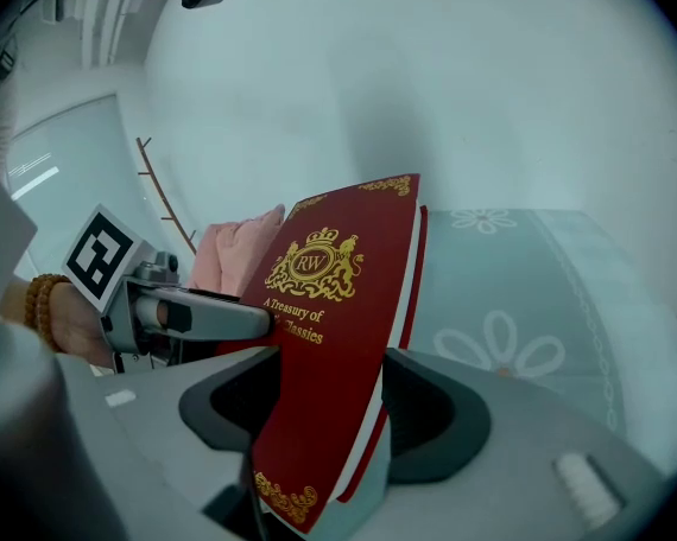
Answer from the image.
Q1. From the camera, how far is the point at [176, 185]? Reply in plain English.
A1. Approximately 125.0 cm.

Q2. Between the point at [483, 261] and the book near [331, 356], what's closest to the camera? Reply in plain English.
A2. Looks like the book near [331, 356].

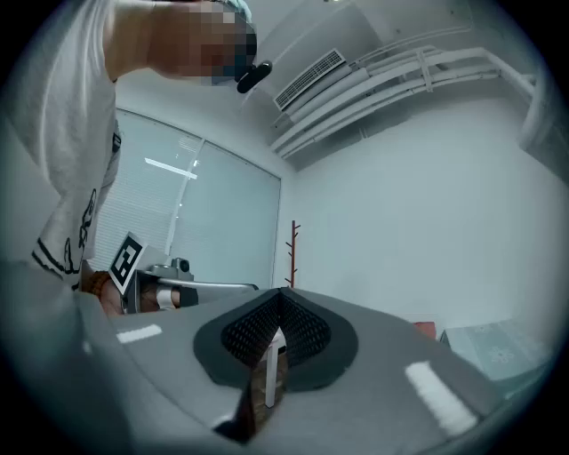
Q3. From the camera, how far is the point at [181, 242]? Reply in plain English.
A3. Approximately 107.5 cm.

Q4. Between the point at [372, 244] and the point at [277, 253], what's closest to the camera? Reply in plain English.
A4. Looks like the point at [372, 244].

